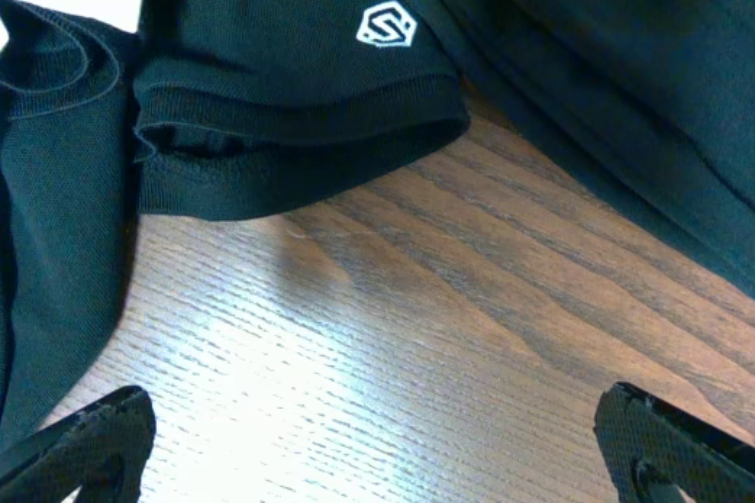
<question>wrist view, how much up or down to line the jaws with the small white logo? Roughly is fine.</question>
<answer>69 millimeters up</answer>
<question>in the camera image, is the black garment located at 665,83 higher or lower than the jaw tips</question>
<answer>higher</answer>
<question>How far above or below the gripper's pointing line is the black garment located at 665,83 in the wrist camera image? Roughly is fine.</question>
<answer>51 millimeters up</answer>
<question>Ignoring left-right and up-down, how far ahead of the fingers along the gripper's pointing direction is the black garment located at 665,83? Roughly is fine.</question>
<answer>94 millimeters</answer>
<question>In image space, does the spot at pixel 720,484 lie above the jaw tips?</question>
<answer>no</answer>
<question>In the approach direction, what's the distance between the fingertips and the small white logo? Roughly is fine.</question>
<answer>92 millimeters</answer>
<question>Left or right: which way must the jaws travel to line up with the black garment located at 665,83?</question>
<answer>right</answer>
